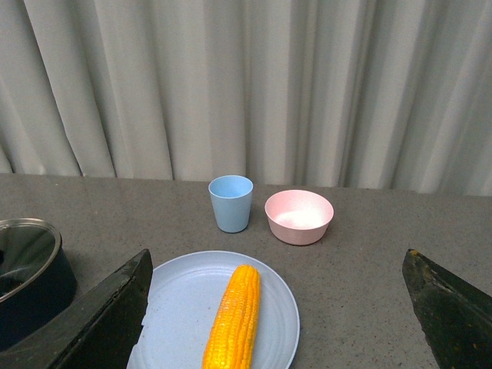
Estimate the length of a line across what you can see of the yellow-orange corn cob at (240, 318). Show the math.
Actual size ~ 4.9 cm
Endpoints: (217, 315), (258, 322)
Apparent size = sqrt((258 - 217)**2 + (322 - 315)**2) = 42 px
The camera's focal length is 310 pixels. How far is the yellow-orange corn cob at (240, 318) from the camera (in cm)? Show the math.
Depth = focal length * actual size / apparent size = 310 * 4.9 / 42 = 36.2 cm
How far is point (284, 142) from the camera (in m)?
0.66
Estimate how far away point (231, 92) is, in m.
0.61
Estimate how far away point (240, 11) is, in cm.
54.5
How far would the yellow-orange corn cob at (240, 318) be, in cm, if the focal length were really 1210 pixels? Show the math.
Depth = focal length * actual size / apparent size = 1210 * 4.9 / 42 = 141.2 cm
